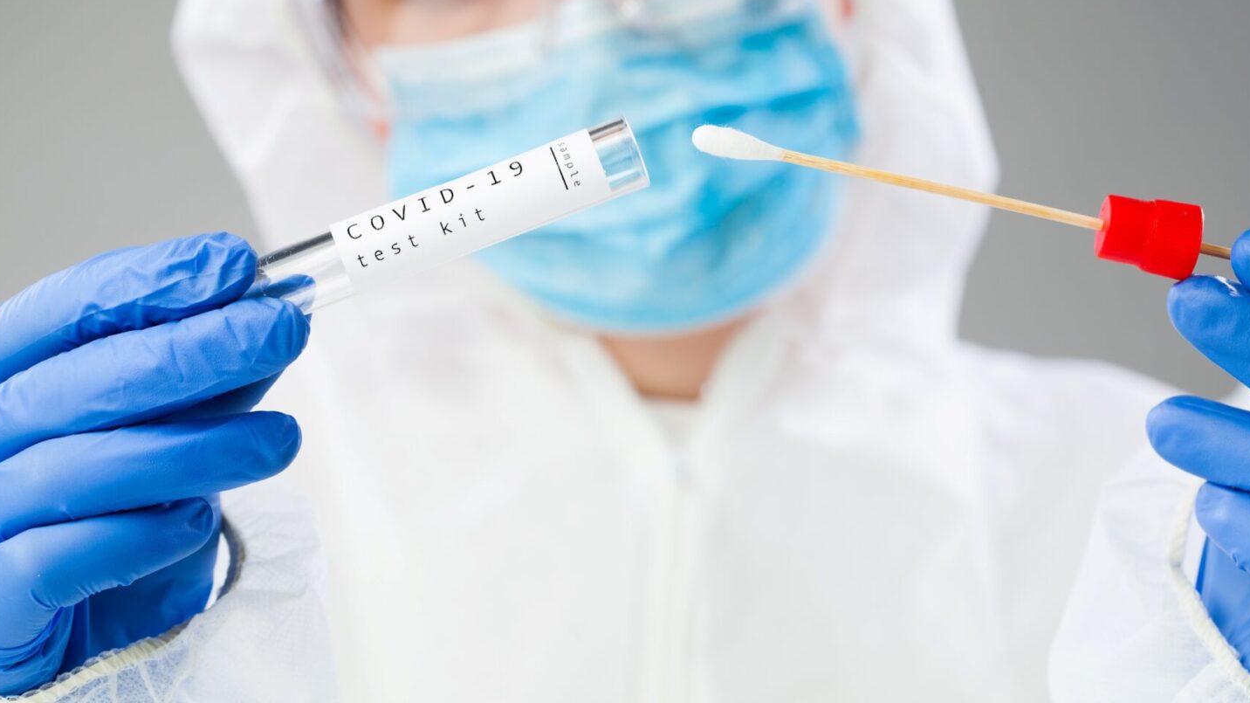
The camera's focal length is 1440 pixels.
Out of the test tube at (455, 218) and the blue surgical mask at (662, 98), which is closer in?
test tube
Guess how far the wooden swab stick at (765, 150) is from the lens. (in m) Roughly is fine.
0.31
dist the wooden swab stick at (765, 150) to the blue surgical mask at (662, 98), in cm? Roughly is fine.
12
